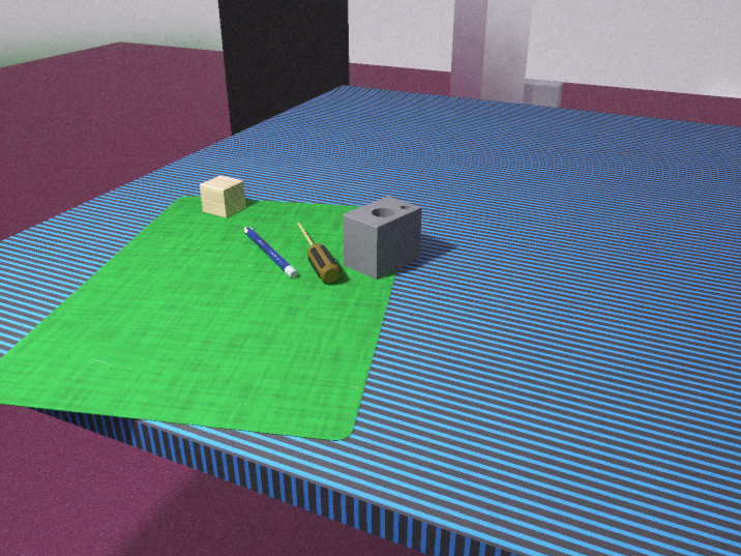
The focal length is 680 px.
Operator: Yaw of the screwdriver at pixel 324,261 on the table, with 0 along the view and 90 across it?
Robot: 19°
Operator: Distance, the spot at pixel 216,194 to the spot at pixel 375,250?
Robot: 22.9 cm
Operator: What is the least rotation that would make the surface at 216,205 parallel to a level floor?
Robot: 90°
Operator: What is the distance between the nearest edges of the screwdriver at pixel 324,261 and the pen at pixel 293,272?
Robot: 1.5 cm
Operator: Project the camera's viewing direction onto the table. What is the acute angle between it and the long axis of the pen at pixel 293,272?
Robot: 30°
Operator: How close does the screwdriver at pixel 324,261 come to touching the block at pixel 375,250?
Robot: 1.1 cm
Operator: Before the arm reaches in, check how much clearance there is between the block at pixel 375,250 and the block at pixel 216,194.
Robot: 17.8 cm
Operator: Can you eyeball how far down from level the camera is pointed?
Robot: 28°
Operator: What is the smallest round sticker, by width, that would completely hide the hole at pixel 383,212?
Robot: 2.2 cm
